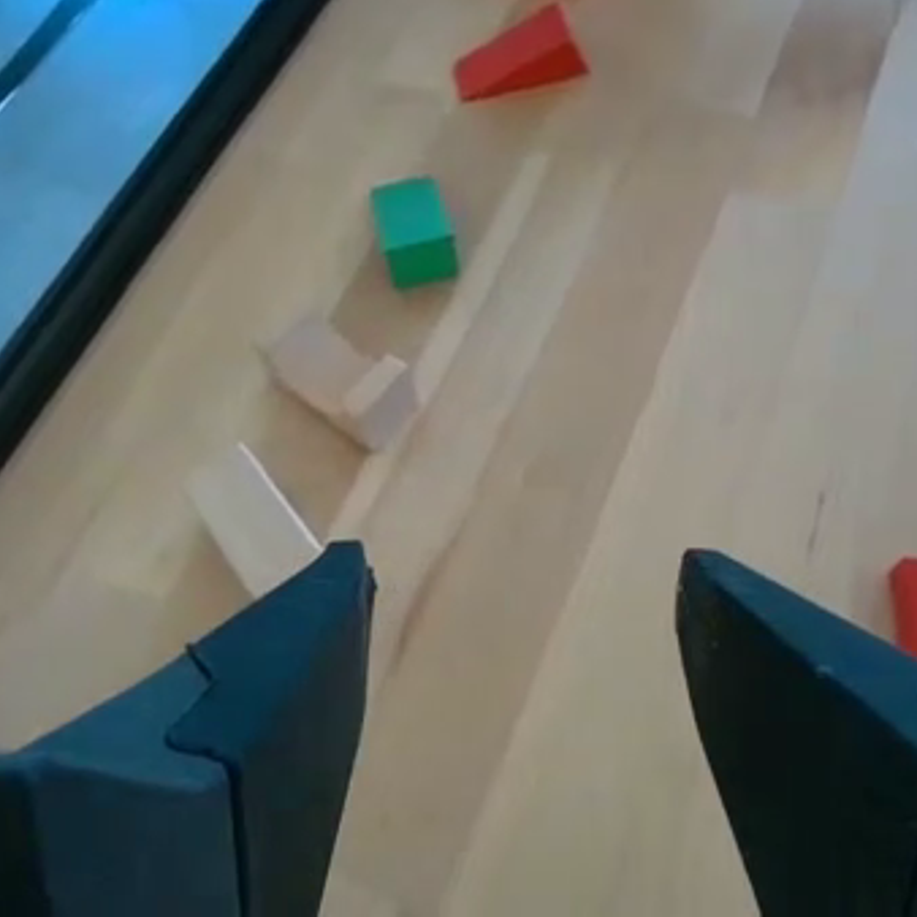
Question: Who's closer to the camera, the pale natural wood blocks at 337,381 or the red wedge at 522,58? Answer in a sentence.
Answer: Of the red wedge at 522,58 and the pale natural wood blocks at 337,381, the one nearer the lens is the pale natural wood blocks.

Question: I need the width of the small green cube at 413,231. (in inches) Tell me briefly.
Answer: Measured across, the small green cube at 413,231 comes to 1.4in.

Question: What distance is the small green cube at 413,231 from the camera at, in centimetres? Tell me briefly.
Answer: The depth of the small green cube at 413,231 is 38.4cm.

